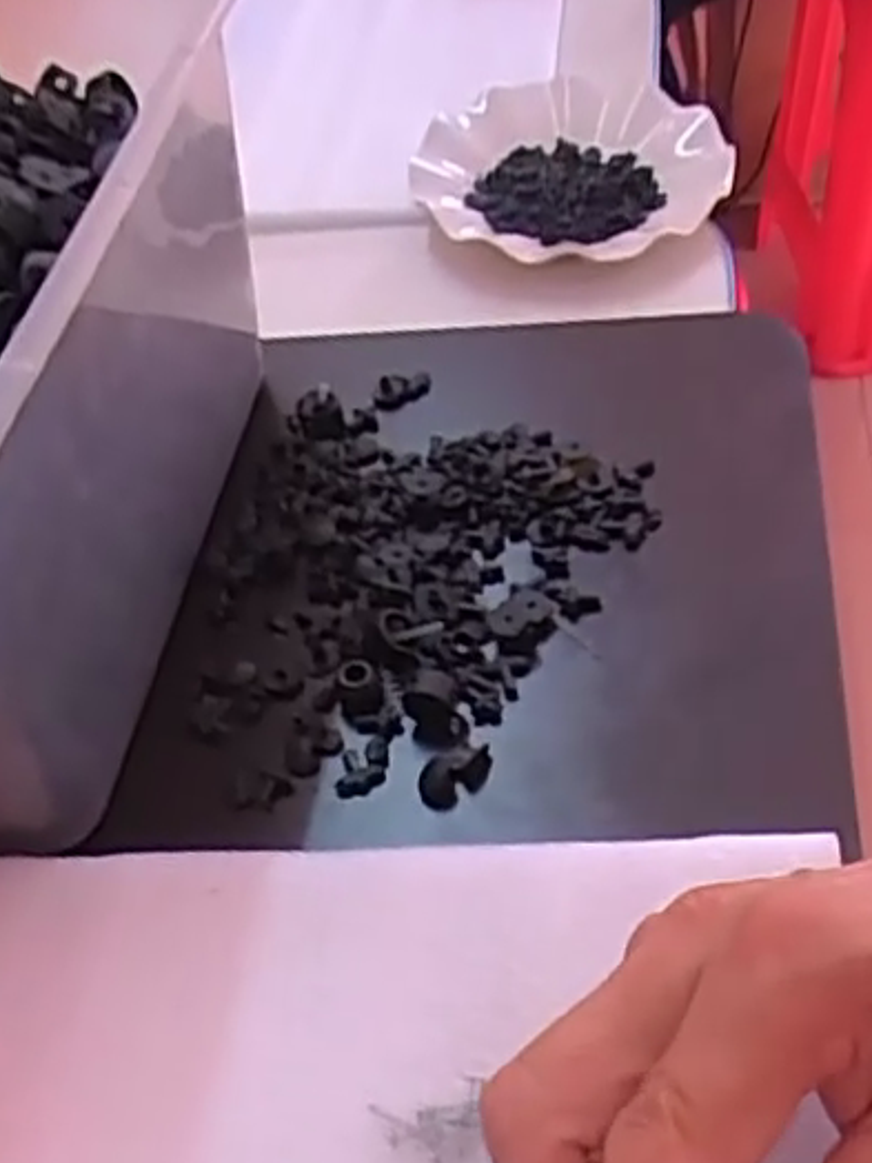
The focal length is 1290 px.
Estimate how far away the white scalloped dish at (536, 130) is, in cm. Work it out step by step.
Opposite edges: (408, 178), (735, 163)
True size ≈ 19.4 cm
Size in the image = √((735 − 408)² + (178 − 163)²) = 327 px
Distance from the camera = focal length × true size ÷ size in the image = 1290 × 19.4 ÷ 327 = 76.5 cm
